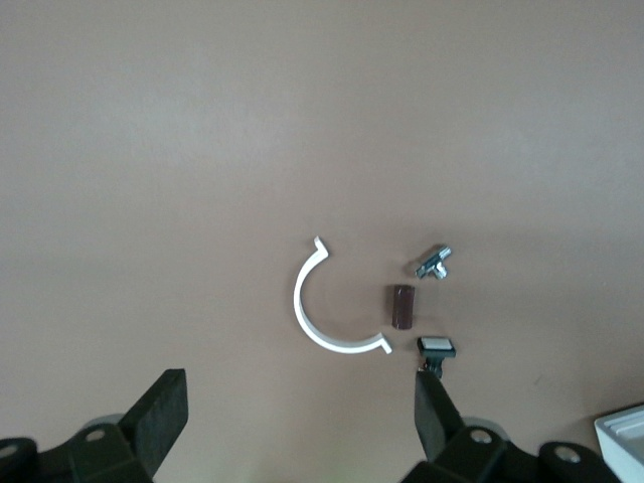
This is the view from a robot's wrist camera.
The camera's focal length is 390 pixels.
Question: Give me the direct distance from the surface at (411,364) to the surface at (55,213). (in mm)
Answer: My estimate is 575 millimeters.

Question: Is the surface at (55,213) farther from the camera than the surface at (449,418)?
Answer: yep

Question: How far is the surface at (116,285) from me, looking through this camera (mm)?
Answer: Estimated at 581 millimeters.

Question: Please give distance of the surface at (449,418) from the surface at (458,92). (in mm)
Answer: My estimate is 512 millimeters.

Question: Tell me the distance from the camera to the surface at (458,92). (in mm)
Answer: Roughly 531 millimeters.

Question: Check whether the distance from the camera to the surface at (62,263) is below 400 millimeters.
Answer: nope

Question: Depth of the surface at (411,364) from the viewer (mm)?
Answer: About 603 millimeters from the camera.

